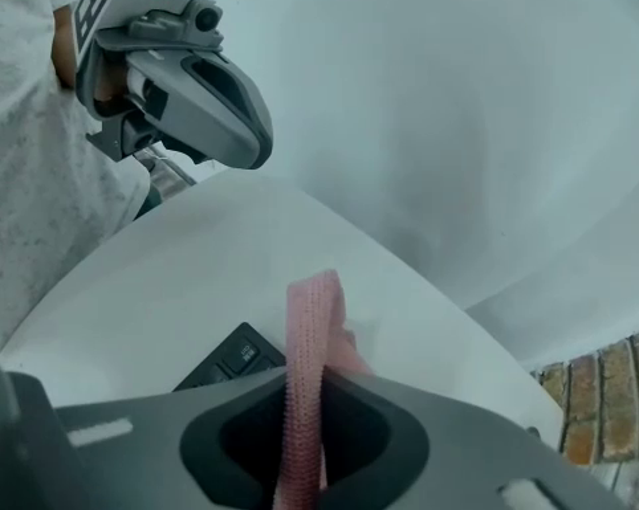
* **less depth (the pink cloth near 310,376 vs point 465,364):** pink cloth near 310,376
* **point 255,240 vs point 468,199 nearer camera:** point 255,240
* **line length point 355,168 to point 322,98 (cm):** 14.9
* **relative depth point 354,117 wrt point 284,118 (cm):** -10.4
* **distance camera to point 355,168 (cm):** 35.1
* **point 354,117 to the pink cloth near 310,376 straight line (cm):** 36.9
